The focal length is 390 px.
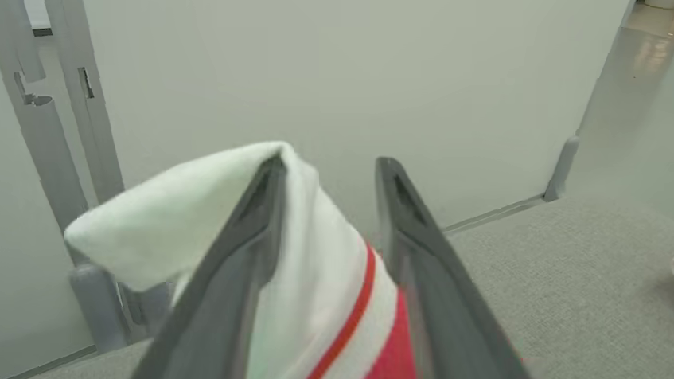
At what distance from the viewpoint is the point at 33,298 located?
0.492m

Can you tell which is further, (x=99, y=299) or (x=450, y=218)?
(x=450, y=218)

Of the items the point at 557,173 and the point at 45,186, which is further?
the point at 557,173

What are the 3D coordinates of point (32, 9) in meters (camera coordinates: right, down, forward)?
(-0.290, -0.170, 0.331)

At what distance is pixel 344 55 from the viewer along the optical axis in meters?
0.524

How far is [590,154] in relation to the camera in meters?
1.728

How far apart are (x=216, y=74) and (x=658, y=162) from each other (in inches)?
76.43

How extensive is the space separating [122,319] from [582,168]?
173.0cm

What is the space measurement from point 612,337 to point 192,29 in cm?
49.6

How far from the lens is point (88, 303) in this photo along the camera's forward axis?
0.534 metres

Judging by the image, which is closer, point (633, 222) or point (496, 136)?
point (633, 222)

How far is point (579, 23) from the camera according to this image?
0.728 m

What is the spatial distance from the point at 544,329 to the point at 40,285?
0.573 m

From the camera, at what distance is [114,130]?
0.436 metres

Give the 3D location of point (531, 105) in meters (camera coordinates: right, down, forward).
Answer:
(0.396, -0.172, 0.789)

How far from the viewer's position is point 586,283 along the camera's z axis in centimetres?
38.7

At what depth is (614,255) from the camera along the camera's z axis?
0.424 metres

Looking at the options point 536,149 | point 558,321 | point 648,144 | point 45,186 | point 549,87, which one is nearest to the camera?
point 558,321

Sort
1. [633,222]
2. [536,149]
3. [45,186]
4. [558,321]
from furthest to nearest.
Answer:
[536,149] > [633,222] > [45,186] > [558,321]

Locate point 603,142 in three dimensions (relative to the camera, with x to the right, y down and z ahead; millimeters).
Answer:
(1211, -217, 1780)

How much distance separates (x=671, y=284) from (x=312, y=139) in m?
0.441

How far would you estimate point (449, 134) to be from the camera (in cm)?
71.6
